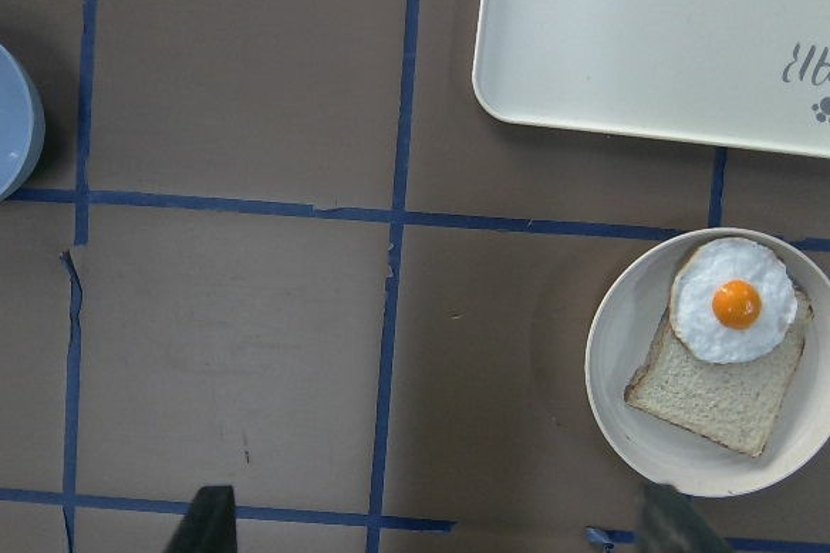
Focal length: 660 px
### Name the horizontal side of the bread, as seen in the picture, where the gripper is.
Left.

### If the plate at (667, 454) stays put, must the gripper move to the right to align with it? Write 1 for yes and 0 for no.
1

